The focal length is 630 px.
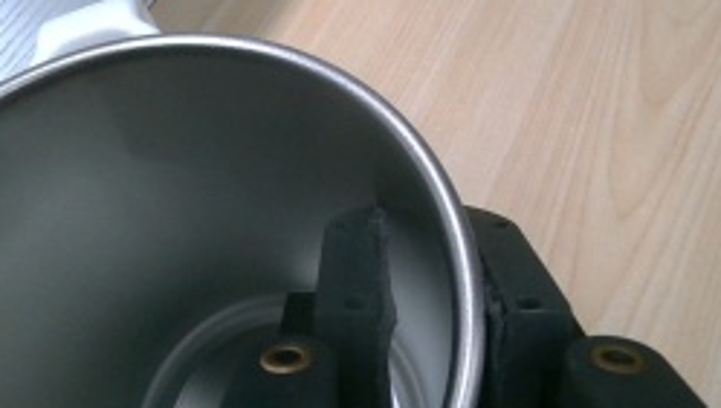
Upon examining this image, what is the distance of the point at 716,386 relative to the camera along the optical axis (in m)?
0.160

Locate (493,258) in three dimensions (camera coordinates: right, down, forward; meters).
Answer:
(0.019, 0.008, 0.091)

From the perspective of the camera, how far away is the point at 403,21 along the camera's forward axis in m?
0.230

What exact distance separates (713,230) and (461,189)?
0.073 meters

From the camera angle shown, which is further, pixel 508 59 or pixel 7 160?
pixel 508 59

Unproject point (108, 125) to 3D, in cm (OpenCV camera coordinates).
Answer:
(-5.5, -1.7, 13.7)

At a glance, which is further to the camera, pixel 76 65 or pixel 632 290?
pixel 632 290

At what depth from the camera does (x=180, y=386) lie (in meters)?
0.173

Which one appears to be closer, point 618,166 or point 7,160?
point 7,160

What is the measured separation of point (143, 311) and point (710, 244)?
0.160 meters

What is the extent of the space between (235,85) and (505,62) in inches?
4.64

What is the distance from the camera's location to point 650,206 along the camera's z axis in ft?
0.611

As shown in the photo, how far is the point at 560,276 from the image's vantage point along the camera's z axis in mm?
177

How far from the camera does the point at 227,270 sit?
0.565 feet

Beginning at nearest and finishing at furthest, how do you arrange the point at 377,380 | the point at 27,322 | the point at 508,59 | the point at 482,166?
the point at 377,380 → the point at 27,322 → the point at 482,166 → the point at 508,59

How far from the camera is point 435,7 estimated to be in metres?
0.232

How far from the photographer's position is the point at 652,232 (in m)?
0.182

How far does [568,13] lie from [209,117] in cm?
14.6

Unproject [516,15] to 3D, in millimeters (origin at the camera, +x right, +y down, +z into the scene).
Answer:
(56, -67, 227)

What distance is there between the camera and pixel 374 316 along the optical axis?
78 millimetres

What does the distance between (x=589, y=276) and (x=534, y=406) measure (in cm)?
10.8

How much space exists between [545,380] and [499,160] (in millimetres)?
128

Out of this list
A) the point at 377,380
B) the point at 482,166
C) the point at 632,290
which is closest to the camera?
the point at 377,380
